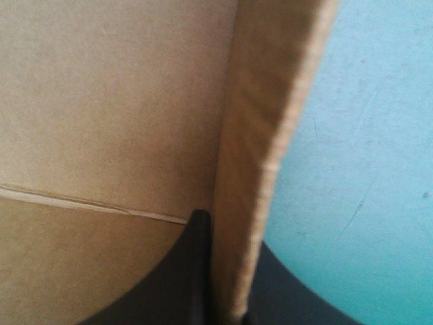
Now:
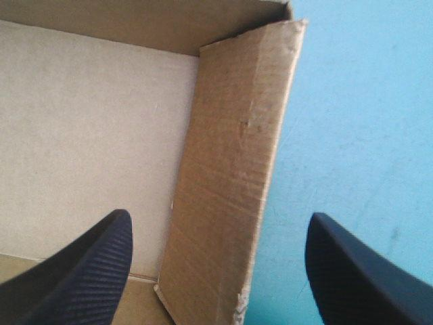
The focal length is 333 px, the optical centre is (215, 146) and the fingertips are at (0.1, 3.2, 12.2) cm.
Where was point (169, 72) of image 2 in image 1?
out of view
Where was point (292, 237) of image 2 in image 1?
[338, 159]
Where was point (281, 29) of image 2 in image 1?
out of view
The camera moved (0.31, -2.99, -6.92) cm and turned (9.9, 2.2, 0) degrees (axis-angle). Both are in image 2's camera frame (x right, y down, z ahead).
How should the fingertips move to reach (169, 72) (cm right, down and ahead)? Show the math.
Match in image 1: out of view, so can't triangulate
Depth ≈ 25.0 cm
Right of the camera = (x - centre x) × depth / focal length = (169 - 215) × 25.0 / 333 = -3.5 cm
Down from the camera = (y - centre y) × depth / focal length = (72 - 146) × 25.0 / 333 = -5.6 cm
Offset = (right, down, depth) - fingertips = (-3.5, -5.6, 25.0) - (0.1, 3.2, 12.2) = (-3.6, -8.8, 12.8) cm
Would closing now pinch that exact spot? no
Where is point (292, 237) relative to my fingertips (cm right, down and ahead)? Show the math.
Match in image 1: (338, 159)
Lens distortion: small
Without the rotation = (338, 159) rotated by (-9.9, -2.2, 0) degrees = (326, 217)
Disparity in x = 326 - 292 = 34 px
Pixels from centre = 326 - 215 = 111 px
Depth = (focal length × move right - pixels from centre × move ahead) / disparity = (333 × 0.31 - 111 × (-6.92)) / 34 = (103.23 - (-768.12)) / 34 = 871.35 / 34 = 25.6 cm
Right of the camera = (x - centre x) × depth / focal length = (292 - 215) × 25.6 / 333 = 5.9 cm
Down from the camera = (y - centre y) × depth / focal length = (237 - 146) × 25.6 / 333 = 7.0 cm
Offset = (right, down, depth) - fingertips = (5.9, 7.0, 25.6) - (0.1, 3.2, 12.2) = (5.8, 3.8, 13.4) cm
Would closing now pinch that exact spot? no
